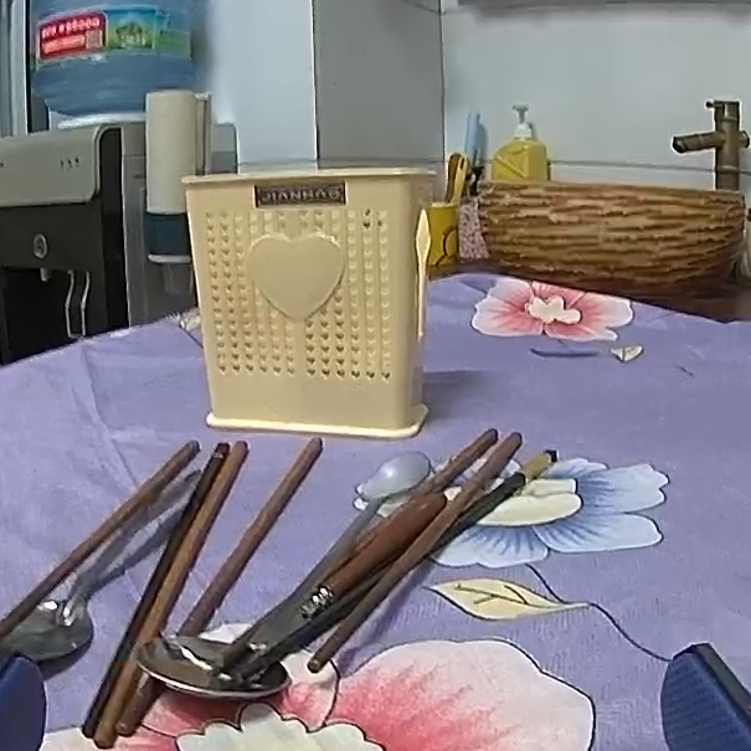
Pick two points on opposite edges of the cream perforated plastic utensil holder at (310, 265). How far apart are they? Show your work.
True size ~ 13.2 cm
Edge pixels: (199, 297), (422, 303)
Size in pixels = sqrt((422 - 199)**2 + (303 - 297)**2) = 223 px
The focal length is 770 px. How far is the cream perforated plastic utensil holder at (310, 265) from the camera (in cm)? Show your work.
Depth = focal length * true size / size in pixels = 770 * 13.2 / 223 = 45.6 cm
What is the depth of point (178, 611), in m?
0.274
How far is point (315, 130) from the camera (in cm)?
107.0
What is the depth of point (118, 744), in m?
0.202
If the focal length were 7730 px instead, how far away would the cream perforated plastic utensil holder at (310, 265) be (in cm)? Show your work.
Depth = focal length * true size / size in pixels = 7730 * 13.2 / 223 = 457.6 cm
